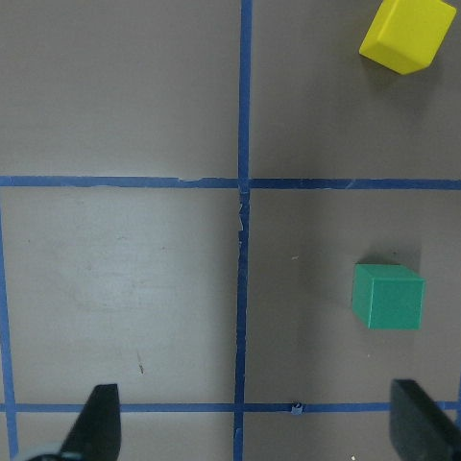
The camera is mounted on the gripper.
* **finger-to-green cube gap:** 27.9 centimetres
